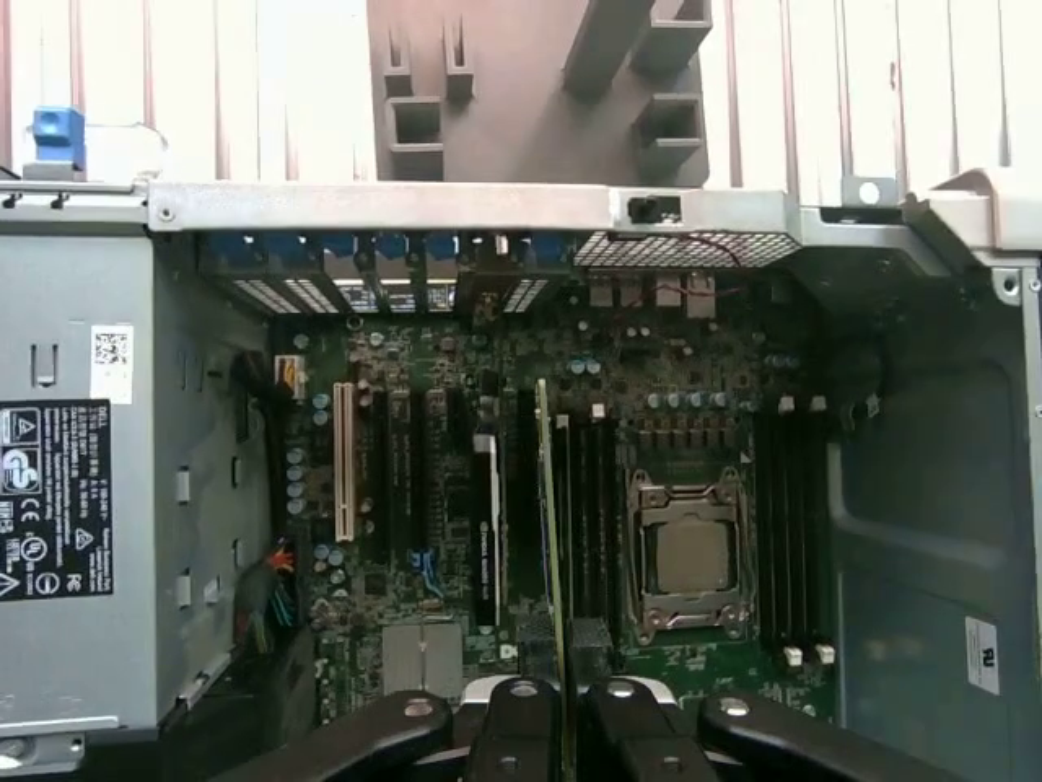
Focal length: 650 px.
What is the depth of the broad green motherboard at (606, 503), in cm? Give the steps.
Actual size ≈ 31.6 cm
Endpoints: (289, 515), (823, 496)
Size in the image = √((823 - 289)² + (515 - 496)²) = 534 px
Distance = focal length · actual size / size in the image = 650 · 31.6 / 534 = 38.5 cm
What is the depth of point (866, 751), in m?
0.095
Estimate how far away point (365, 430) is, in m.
0.363
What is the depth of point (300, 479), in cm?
35.6
